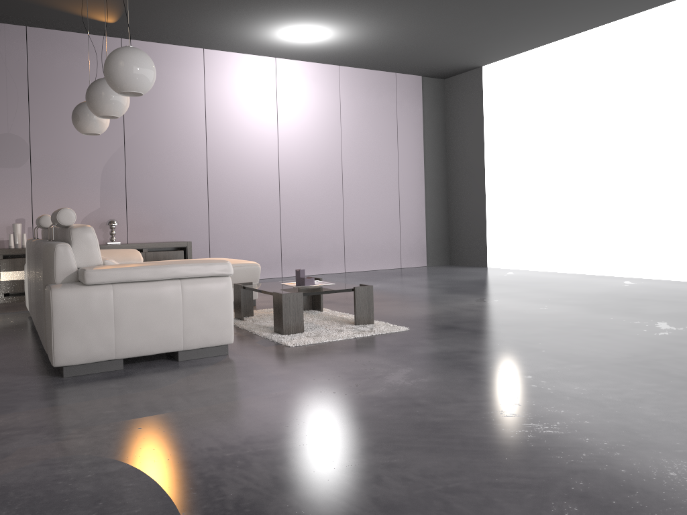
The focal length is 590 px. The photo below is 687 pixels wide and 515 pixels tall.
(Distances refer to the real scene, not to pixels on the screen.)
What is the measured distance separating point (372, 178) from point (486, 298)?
3826mm

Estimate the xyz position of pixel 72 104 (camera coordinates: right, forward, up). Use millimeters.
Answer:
(-3102, 6810, 1420)

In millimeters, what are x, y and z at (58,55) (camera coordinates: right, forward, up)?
(-3235, 6734, 1959)

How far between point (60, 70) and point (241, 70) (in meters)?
2.19

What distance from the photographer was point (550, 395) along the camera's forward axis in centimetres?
243

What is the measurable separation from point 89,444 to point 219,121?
20.0 ft

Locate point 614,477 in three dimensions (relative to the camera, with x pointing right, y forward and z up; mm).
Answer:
(755, 1652, -693)

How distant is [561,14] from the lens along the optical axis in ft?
21.9

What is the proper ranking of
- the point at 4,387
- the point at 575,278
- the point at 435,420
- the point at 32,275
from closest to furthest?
the point at 435,420 < the point at 4,387 < the point at 32,275 < the point at 575,278

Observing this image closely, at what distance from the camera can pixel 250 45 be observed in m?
7.52

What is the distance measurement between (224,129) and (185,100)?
60 centimetres

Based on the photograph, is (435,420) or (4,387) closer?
(435,420)

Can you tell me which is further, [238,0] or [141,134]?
[141,134]

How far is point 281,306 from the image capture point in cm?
383

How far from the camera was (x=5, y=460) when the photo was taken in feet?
6.23

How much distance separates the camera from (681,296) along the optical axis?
5.23 metres

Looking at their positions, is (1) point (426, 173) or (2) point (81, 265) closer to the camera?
(2) point (81, 265)

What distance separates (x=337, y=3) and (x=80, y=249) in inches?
160

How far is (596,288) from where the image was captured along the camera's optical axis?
19.6 ft

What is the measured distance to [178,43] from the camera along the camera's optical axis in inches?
290

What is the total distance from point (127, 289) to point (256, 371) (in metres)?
0.80

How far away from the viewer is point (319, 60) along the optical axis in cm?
830

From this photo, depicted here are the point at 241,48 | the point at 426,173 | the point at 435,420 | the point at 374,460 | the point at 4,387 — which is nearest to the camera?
the point at 374,460
